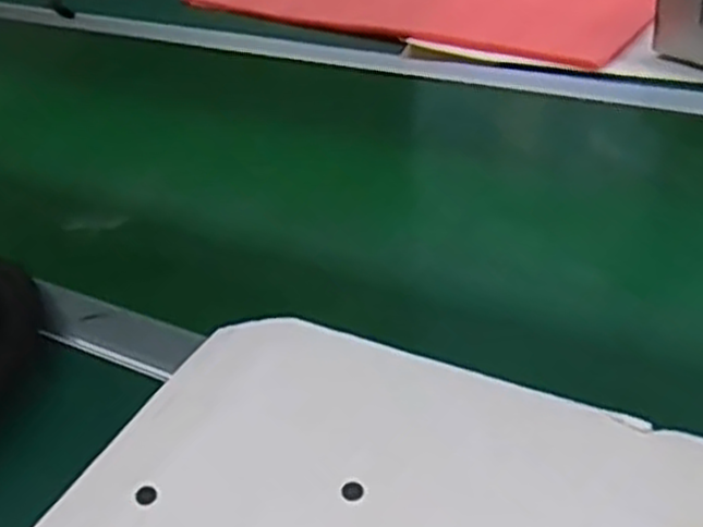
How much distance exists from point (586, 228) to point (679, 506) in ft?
3.553

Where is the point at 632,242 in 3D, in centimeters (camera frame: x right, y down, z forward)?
(45.1, -3.6, 141.4)

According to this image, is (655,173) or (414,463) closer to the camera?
(414,463)

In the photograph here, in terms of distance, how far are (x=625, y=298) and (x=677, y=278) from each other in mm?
90

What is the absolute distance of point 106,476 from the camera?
44.0cm

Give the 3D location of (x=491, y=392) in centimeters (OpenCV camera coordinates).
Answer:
(7.3, 6.7, 46.1)

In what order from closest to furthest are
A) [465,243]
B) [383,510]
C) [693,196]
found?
[383,510] → [693,196] → [465,243]

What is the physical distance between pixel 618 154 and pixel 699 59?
0.602m

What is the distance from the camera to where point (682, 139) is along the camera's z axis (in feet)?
4.343

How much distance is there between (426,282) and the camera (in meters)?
1.596

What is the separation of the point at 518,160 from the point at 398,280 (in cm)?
32.0

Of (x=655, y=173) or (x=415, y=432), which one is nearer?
(x=415, y=432)

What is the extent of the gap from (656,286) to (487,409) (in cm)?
104.1

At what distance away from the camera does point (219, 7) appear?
1.075 metres

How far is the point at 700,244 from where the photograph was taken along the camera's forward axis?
53.36 inches

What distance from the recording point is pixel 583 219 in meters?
1.443

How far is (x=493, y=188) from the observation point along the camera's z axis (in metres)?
1.481

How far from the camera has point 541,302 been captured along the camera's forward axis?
151.5cm

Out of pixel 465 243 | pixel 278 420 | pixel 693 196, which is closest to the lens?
pixel 278 420

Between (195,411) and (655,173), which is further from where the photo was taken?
(655,173)

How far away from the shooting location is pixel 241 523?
413mm

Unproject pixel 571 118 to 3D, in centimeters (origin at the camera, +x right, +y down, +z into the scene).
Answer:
(35.0, -23.4, 138.8)

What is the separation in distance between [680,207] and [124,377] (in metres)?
1.086
